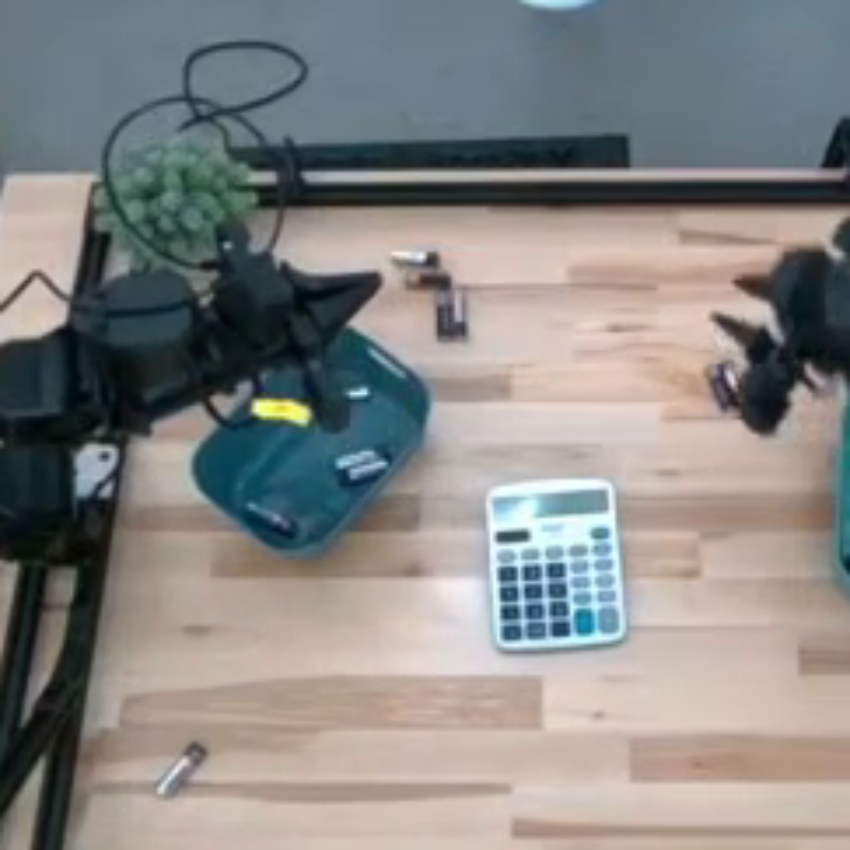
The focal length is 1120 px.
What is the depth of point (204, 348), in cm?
79.7
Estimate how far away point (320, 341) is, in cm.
82.5
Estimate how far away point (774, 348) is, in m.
0.85
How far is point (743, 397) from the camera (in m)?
0.81
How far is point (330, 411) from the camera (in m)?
0.80
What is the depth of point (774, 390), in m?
0.82
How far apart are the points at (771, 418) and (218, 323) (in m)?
0.41
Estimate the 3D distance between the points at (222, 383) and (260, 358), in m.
0.03
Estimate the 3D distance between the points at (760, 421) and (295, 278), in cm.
36.2
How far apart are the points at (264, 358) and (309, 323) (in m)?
0.04
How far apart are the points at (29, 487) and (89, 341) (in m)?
0.23
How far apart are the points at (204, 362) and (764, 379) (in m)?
0.41
